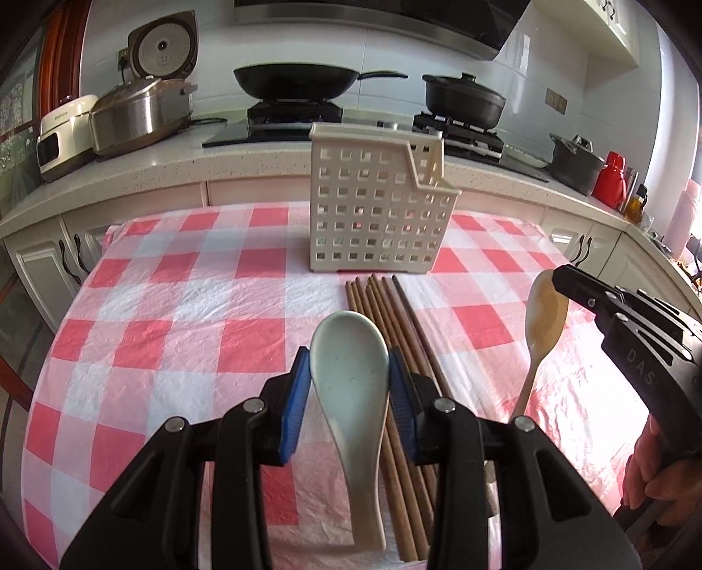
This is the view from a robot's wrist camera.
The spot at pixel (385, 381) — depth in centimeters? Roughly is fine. Around 11 cm.
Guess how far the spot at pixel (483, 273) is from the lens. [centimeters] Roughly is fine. Around 33 cm.
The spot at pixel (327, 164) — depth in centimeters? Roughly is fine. Around 21 cm.
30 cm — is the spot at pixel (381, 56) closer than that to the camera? No.
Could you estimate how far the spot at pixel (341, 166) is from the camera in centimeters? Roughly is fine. Around 22 cm.
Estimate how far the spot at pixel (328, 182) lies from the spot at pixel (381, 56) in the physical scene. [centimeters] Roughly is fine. Around 87 cm.
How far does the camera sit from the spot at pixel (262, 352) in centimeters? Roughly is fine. Around 21 cm.
